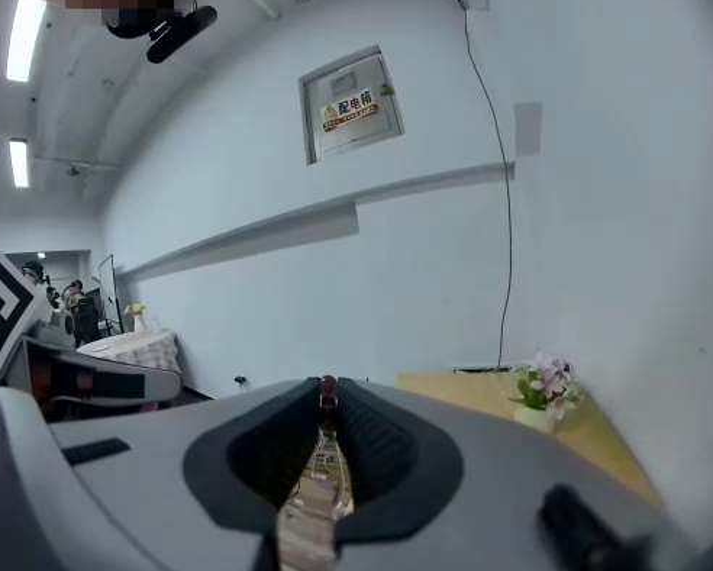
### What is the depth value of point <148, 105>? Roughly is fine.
1244 millimeters

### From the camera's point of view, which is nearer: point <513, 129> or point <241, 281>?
point <513, 129>

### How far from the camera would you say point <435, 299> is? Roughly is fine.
895 millimeters

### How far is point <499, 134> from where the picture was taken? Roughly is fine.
666 millimeters

